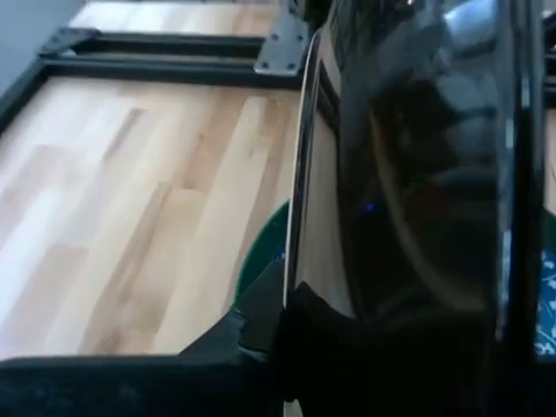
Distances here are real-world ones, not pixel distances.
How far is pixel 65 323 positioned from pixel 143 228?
96mm

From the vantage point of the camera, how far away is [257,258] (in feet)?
0.847

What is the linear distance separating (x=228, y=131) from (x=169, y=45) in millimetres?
173

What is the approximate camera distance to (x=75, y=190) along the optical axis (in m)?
0.365

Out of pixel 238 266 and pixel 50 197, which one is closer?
pixel 238 266

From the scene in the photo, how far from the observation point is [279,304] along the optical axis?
3.02 inches

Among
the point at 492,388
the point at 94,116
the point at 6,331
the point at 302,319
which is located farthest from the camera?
the point at 94,116

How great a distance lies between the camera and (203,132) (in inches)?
15.56

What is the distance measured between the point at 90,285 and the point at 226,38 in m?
0.330

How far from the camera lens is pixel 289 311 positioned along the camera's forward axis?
77 millimetres

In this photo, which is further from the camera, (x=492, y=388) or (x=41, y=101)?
(x=41, y=101)

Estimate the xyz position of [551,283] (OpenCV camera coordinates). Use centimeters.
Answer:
(18.4, 5.0, 25.0)

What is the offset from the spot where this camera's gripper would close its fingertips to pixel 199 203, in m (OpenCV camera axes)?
(-0.081, -0.025, 0.234)

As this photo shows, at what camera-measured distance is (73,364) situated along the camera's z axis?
0.034m

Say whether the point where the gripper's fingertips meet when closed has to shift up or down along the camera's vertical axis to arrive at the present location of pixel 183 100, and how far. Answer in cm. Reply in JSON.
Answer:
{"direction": "up", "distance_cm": 14.4}

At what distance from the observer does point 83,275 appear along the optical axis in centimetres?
31.1

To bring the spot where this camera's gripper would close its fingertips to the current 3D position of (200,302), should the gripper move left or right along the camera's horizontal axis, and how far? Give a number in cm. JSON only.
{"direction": "left", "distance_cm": 6.9}

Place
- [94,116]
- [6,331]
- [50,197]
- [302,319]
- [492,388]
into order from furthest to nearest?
[94,116], [50,197], [6,331], [302,319], [492,388]

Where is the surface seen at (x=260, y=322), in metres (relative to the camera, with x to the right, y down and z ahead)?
(-0.003, 0.021, 0.068)

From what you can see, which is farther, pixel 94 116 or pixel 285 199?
pixel 94 116

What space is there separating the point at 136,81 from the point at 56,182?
162 mm

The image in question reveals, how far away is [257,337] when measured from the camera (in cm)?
6.2

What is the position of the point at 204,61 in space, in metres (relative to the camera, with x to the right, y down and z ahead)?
(-0.087, -0.173, 0.442)

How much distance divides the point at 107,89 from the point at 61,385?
0.487 m

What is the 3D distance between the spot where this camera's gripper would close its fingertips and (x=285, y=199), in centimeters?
22.8

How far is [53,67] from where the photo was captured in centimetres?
47.2
